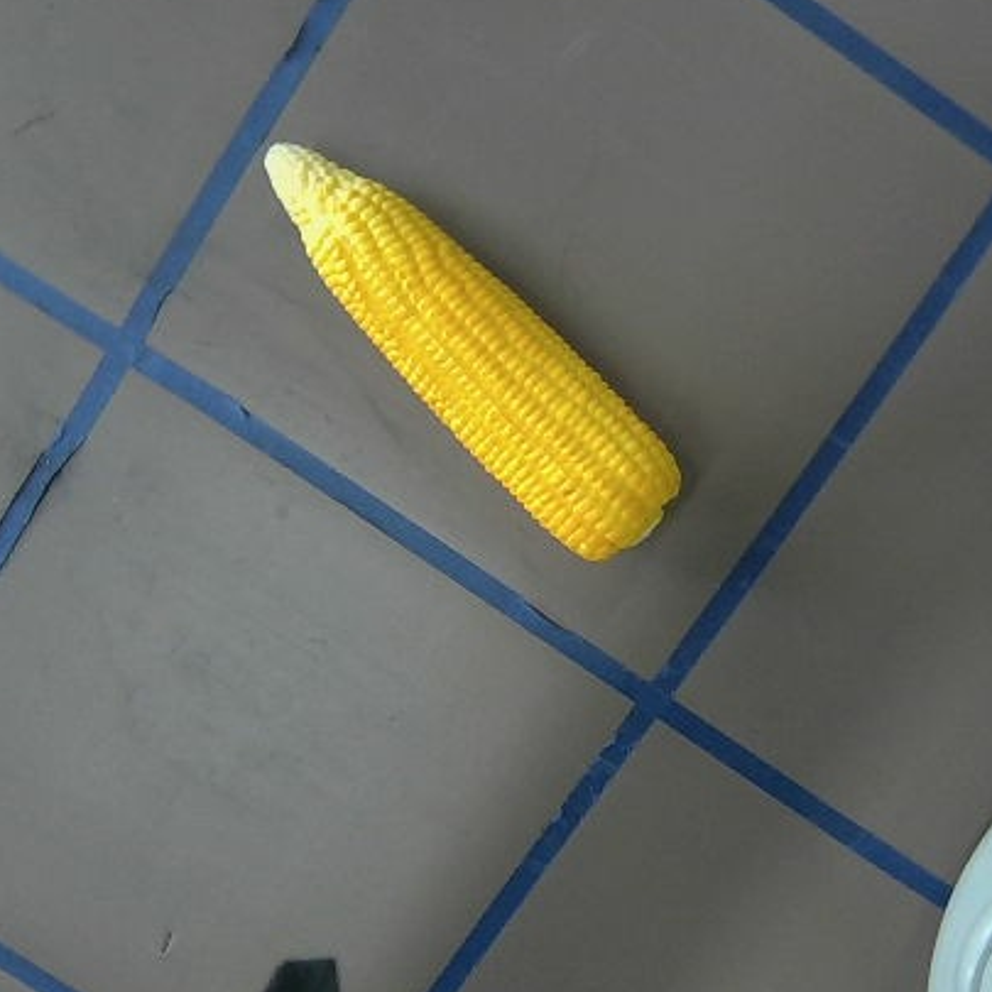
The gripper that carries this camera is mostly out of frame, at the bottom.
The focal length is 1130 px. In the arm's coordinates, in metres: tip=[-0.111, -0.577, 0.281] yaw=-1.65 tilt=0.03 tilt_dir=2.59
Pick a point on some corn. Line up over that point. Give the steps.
Corn: pixel (515, 393)
Going straight down, the gripper lands at: (631, 631)
Error right in the image ~ -0.039 m
Error up in the image ~ 0.089 m
Image right, in the arm's axes = (cos(yaw), sin(yaw)) = (cos(-1.65), sin(-1.65)) = (-0.079, -0.997)
Image up, in the arm's axes = (-sin(yaw), cos(yaw)) = (0.997, -0.079)
Move = error right * image right + error up * image up = -0.039 * (-0.079, -0.997) + 0.089 * (0.997, -0.079) = (0.092, 0.032) m
New position = tip + move = (-0.111, -0.577) + (0.092, 0.032) = (-0.019, -0.545) m
Length of the move = sqrt(0.092**2 + 0.032**2) = 0.097 m
Already lined up (within 0.02 m)? 0.097 >= 0.02, so no
